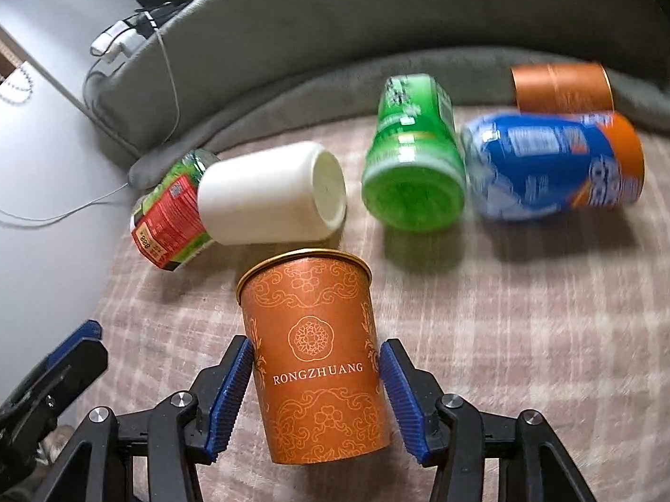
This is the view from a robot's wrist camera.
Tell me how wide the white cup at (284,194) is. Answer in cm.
Approximately 6.6 cm
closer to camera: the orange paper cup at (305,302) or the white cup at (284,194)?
The orange paper cup
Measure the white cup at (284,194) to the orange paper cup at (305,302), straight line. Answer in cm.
Approximately 8.8 cm
